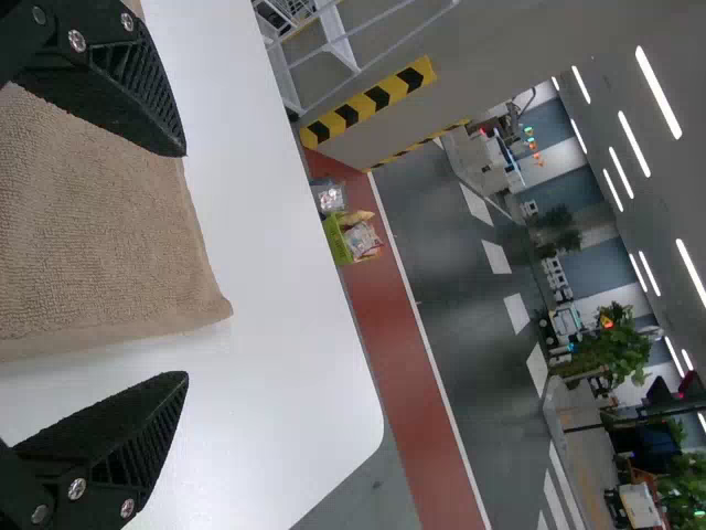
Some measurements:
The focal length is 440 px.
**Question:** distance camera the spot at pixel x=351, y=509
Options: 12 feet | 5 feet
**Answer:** 5 feet

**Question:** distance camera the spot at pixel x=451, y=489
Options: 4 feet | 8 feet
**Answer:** 8 feet

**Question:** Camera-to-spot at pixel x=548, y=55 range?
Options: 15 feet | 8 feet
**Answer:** 8 feet

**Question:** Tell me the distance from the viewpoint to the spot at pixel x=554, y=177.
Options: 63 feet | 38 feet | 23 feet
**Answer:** 38 feet

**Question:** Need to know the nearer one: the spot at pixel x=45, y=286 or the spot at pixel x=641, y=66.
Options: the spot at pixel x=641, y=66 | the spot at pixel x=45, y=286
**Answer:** the spot at pixel x=45, y=286

